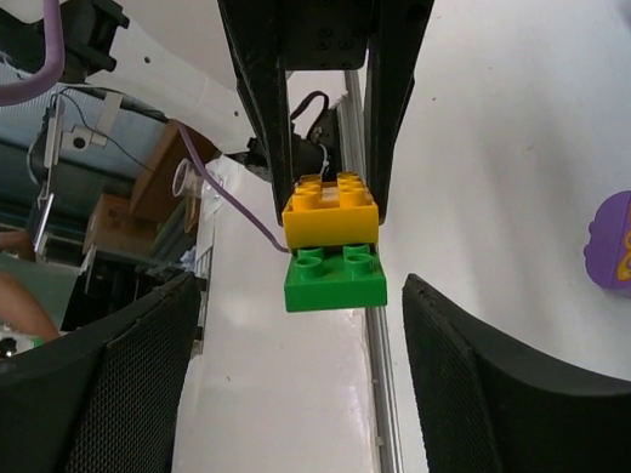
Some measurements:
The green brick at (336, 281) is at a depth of 14.6 cm.
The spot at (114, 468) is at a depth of 9.0 cm.
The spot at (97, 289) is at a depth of 254.5 cm.
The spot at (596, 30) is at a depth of 37.5 cm.
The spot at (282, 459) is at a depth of 59.8 cm.
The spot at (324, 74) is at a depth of 79.1 cm.
